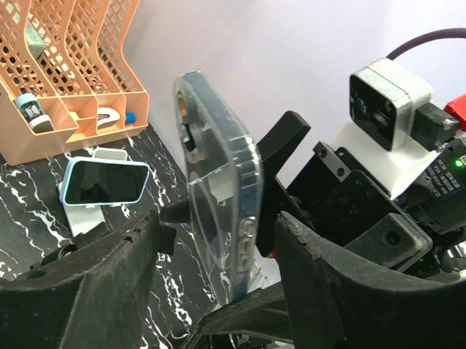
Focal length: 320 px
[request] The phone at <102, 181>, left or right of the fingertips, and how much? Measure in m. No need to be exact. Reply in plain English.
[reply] The lateral move that lines the hand up with the phone at <102, 181> is 0.18 metres to the left.
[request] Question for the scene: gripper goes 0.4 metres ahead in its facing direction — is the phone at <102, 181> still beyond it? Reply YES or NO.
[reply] NO
